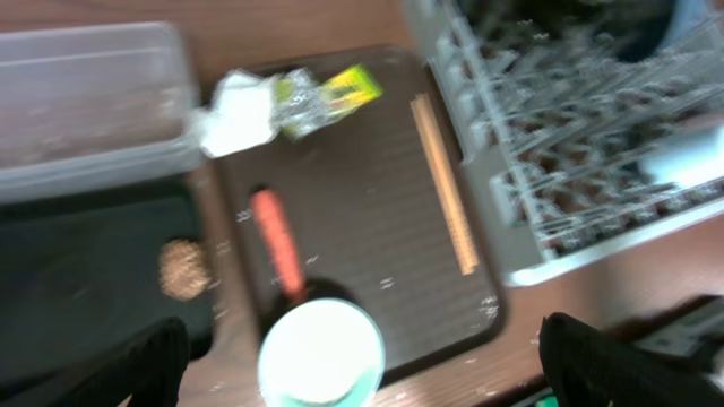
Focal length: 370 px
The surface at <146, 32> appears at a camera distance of 356 mm.
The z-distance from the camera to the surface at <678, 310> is 517 mm.
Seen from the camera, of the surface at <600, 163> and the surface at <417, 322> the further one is the surface at <600, 163>.
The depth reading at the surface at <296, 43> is 490 mm.
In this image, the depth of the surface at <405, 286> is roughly 445 mm.
